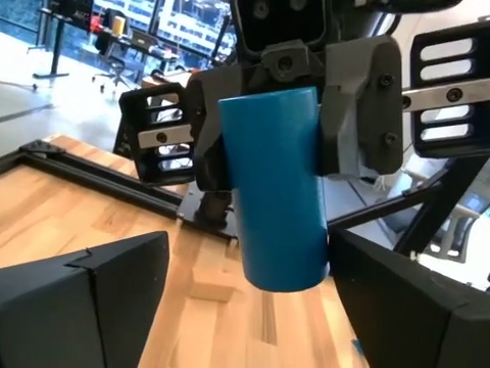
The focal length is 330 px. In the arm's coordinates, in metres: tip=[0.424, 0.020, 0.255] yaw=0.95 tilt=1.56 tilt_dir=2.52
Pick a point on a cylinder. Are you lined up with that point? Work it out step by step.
Cylinder: pixel (275, 194)
Spot straight below the gripper: (247, 245)
Gap right in the image ≈ 0.000 m
Gap up in the image ≈ -0.006 m (as if seen from straight overhead; perspective puts the point's pixel above the landing spot)
Image right, in the arm's axes = (cos(yaw), sin(yaw)) = (cos(0.95), sin(0.95)) = (0.582, 0.813)
Image up, in the arm's axes = (-sin(yaw), cos(yaw)) = (-0.813, 0.582)
Move = gap right · image right + gap up · image up = 0.000 · (0.582, 0.813) + (-0.006) · (-0.813, 0.582) = (0.005, -0.003) m
New position = tip + move = (0.424, 0.020) + (0.005, -0.003) = (0.429, 0.017) m
Length of the move = √(0.005² + (-0.003)²) = 0.006 m
Lined up (within 0.02 m)? 0.006 < 0.02, so yes
